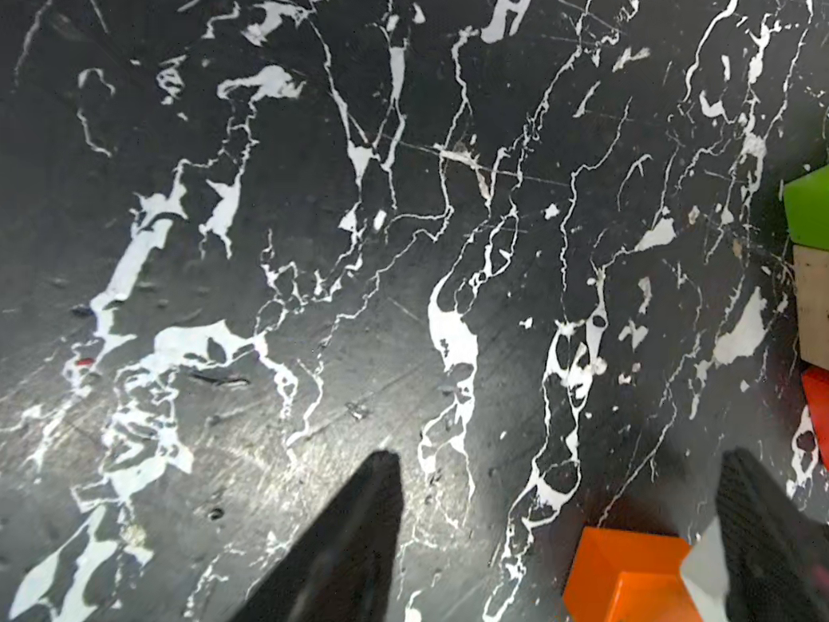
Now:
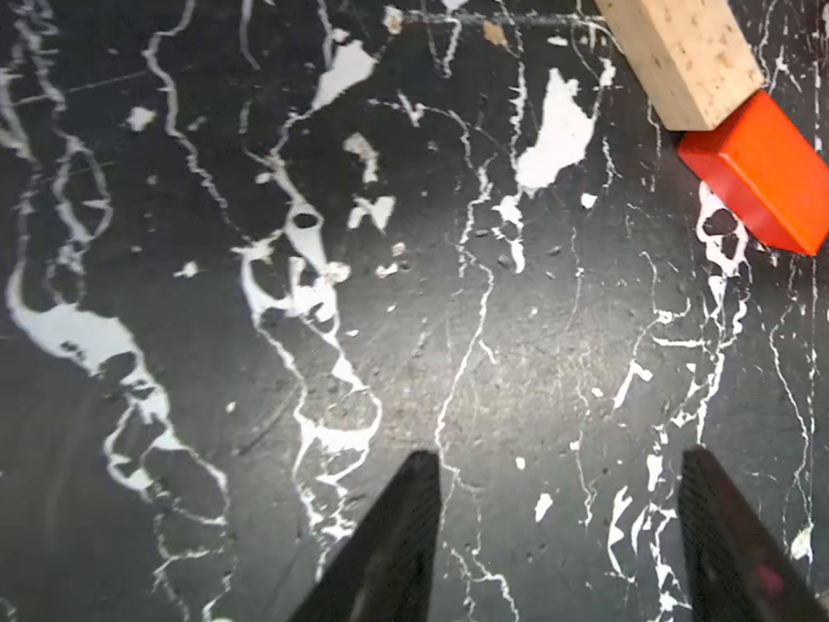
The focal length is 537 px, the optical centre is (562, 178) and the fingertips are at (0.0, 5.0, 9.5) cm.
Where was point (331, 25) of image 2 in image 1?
[664, 203]
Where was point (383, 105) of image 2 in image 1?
[668, 266]
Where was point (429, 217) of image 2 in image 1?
[660, 353]
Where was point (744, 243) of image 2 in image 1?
[814, 464]
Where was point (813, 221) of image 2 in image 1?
out of view
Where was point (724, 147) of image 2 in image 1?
out of view
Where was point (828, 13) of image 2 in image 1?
out of view
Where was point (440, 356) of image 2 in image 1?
[625, 458]
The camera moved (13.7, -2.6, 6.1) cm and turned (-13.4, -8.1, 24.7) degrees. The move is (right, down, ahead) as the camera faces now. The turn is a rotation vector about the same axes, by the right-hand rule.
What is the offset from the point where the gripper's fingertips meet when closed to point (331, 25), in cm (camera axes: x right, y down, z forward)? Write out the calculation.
In image 1: (664, 203)
Lens distortion: small
With the camera's turn undone = (664, 203) rotated by (13.4, 8.1, -24.7) degrees = (721, 13)
Shift in x = 721 - 331 = 390 px
Pixels from centre = 721 - 562 = 159 px
Depth = (focal length * move right - pixels from centre * move ahead) / shift = (537 * 13.7 - 159 * 6.1) / 390 = (7356.9 - 969.9) / 390 = 6387 / 390 = 16.4 cm
Right of the camera: about -7.1 cm
Down from the camera: about -4.4 cm
Offset = (right, down, depth) - fingertips = (-7.1, -4.4, 16.4) - (0.0, 5.0, 9.5) = (-7.1, -9.4, 6.9) cm
Between the fingers? no
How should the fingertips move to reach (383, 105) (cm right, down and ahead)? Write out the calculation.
In image 1: (668, 266)
Lens distortion: small
With the camera's turn undone = (668, 266) rotated by (13.4, 8.1, -24.7) degrees = (749, 73)
Shift in x = 749 - 383 = 366 px
Pixels from centre = 749 - 562 = 187 px
Depth = (focal length * move right - pixels from centre * move ahead) / shift = (537 * 13.7 - 187 * 6.1) / 366 = (7356.9 - 1140.7) / 366 = 6216.2 / 366 = 17.0 cm
Right of the camera = (x - centre x) * depth / focal length = (383 - 562) * 17.0 / 537 = -5.7 cm
Down from the camera = (y - centre y) * depth / focal length = (105 - 178) * 17.0 / 537 = -2.3 cm
Offset = (right, down, depth) - fingertips = (-5.7, -2.3, 17.0) - (0.0, 5.0, 9.5) = (-5.7, -7.3, 7.5) cm
Between the fingers? no
